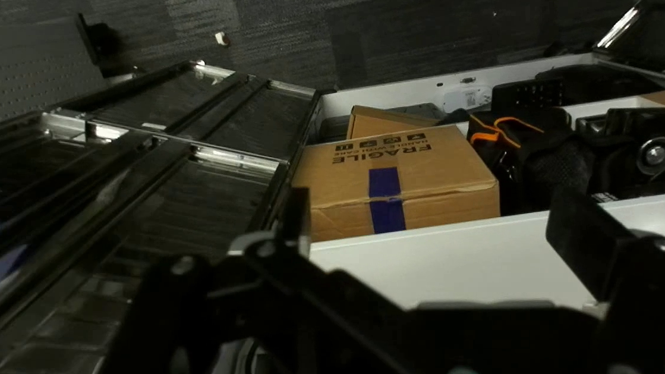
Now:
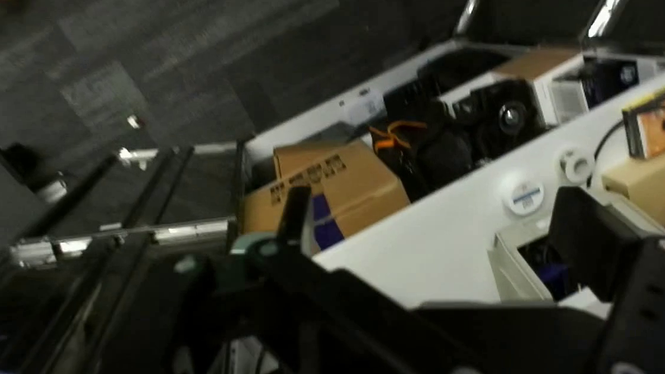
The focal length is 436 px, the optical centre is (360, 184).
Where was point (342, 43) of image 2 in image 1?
[461, 22]
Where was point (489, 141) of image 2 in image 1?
[616, 174]
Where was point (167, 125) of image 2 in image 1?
[251, 52]
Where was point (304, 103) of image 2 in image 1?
[398, 74]
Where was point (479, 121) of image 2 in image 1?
[615, 145]
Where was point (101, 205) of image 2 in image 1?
[154, 104]
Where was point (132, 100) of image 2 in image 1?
[226, 16]
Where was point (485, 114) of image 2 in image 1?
[627, 139]
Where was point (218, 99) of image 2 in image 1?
[311, 42]
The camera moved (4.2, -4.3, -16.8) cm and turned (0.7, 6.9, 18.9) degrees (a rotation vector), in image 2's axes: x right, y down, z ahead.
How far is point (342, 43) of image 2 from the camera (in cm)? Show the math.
In image 1: (461, 22)
Lens distortion: small
Without the rotation = (461, 22) rotated by (-0.7, -6.9, -18.9) degrees = (352, 15)
Disparity in y = 15 - 43 = -28 px
Pixels from centre = 15 - 184 = -169 px
Depth = (focal length * move down - pixels from centre * move ahead) / disparity = (436 * (-4.3) - (-169) * (-16.8)) / (-28) = (-1874.8 - 2839.2) / (-28) = -4714 / (-28) = 168.4 cm
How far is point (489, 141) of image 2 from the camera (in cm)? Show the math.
In image 1: (616, 174)
Lens distortion: small
Without the rotation = (616, 174) rotated by (-0.7, -6.9, -18.9) degrees = (536, 110)
Disparity in x = 536 - 489 = 47 px
Pixels from centre = 536 - 360 = 176 px
Depth = (focal length * move right - pixels from centre * move ahead) / disparity = (436 * 4.2 - 176 * (-16.8)) / 47 = (1831.2 - (-2956.8)) / 47 = 4788 / 47 = 101.9 cm
